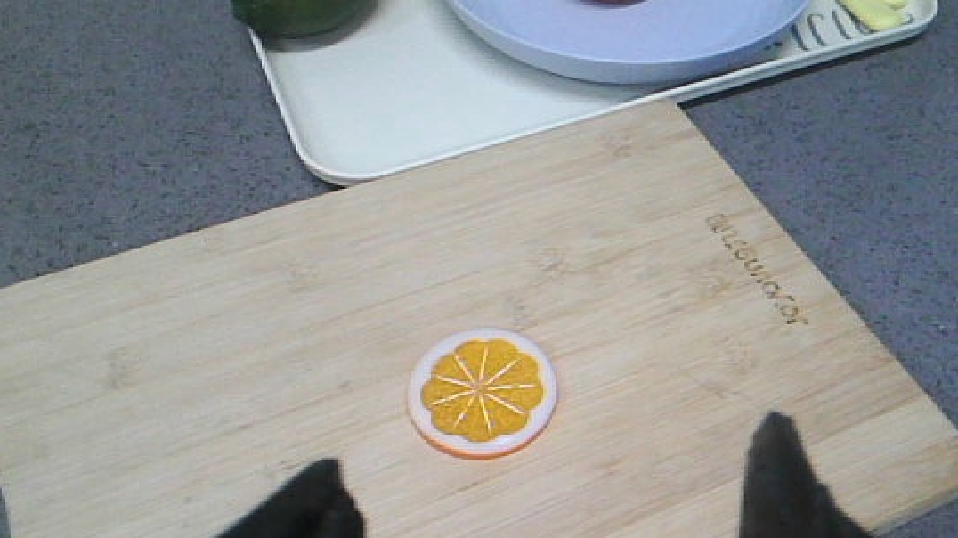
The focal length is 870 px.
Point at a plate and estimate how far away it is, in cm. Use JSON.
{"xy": [722, 4], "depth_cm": 52.5}
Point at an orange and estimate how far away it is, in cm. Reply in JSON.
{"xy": [481, 389], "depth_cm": 33.3}
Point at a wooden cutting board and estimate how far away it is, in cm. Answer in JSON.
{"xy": [180, 371], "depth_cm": 33.8}
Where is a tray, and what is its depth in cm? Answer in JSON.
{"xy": [406, 93], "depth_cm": 47.0}
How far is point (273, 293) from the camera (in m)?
0.363
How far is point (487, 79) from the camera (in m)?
0.478
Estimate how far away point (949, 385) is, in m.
0.361
